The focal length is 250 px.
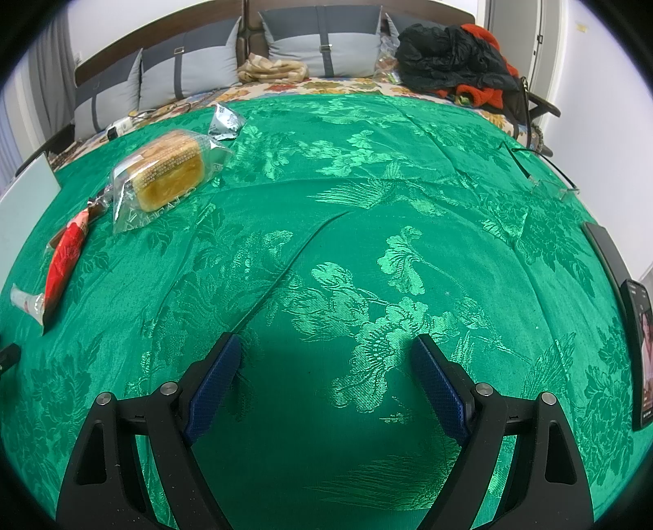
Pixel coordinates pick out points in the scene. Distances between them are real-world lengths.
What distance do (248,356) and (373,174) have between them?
0.596ft

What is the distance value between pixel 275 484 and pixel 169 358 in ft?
0.276

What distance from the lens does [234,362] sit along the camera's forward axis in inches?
4.11

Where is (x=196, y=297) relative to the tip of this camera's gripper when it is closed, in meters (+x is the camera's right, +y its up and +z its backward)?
(-0.076, 0.021, -0.006)

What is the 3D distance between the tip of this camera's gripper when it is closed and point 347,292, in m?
0.029

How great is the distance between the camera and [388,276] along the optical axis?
0.145 m

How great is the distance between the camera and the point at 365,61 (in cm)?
86.6

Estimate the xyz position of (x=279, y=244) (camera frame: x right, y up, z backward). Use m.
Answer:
(-0.028, 0.017, -0.160)

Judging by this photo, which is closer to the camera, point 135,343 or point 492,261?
point 135,343

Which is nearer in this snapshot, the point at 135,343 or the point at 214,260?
the point at 135,343

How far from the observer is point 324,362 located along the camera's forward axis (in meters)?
0.115

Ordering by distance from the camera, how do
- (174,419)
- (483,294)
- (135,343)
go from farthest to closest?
(483,294)
(135,343)
(174,419)

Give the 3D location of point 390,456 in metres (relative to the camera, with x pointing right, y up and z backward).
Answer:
(0.029, -0.082, -0.086)

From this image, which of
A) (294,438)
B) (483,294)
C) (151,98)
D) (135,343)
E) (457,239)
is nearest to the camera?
(294,438)

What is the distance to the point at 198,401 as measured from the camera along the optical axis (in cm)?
6.6

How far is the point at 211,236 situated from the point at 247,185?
64 millimetres

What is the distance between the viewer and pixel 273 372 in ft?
0.366

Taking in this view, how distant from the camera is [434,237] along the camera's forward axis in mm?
164

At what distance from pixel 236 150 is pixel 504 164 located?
13.51 inches

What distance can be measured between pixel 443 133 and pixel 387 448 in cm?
37.5

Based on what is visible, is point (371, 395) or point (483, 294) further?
point (483, 294)

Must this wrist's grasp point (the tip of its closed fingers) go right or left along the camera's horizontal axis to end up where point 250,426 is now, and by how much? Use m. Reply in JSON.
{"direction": "left", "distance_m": 0.034}

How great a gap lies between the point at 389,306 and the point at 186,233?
0.499ft

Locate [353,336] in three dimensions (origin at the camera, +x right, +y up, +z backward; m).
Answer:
(0.015, -0.033, -0.123)

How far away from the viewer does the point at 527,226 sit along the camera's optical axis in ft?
0.578

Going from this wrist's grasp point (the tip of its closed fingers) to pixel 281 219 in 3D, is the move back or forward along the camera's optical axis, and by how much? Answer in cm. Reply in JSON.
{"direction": "forward", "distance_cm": 4.5}

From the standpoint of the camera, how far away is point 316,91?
27.91 inches
